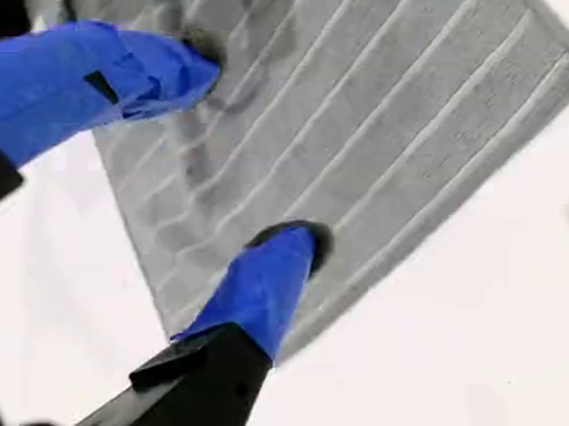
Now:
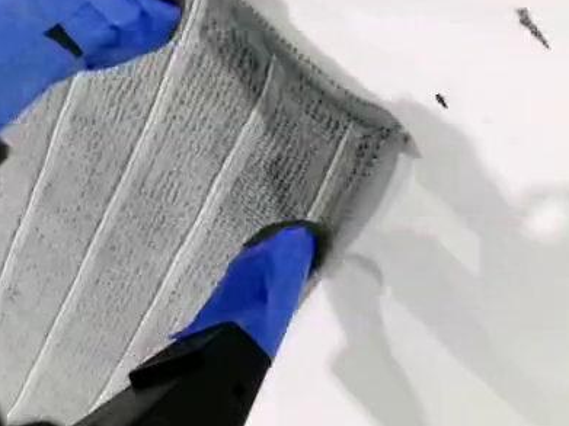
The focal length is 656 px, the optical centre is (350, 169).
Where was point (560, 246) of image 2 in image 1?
out of view
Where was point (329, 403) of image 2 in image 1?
[494, 261]
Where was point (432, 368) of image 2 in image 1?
out of view
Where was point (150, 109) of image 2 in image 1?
[433, 39]
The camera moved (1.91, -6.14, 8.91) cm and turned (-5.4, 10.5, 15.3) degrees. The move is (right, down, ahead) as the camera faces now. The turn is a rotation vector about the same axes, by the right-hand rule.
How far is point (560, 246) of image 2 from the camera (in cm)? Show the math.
Same point in image 1: out of view, so can't triangulate
Estimated depth ≈ 13.9 cm
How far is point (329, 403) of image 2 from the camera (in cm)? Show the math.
Same point in image 1: (494, 261)
Lens distortion: small
Without the rotation = (494, 261) rotated by (5.4, -10.5, -15.3) degrees = (383, 173)
Shift in y = 173 − 403 = -230 px
Pixels from centre = 173 − 169 = 4 px
Depth = (focal length × move down − pixels from centre × move ahead) / shift = (656 × (-6.14) − 4 × 8.91) / (-230) = (-4027.84 − 35.64) / (-230) = -4063.48 / (-230) = 17.7 cm
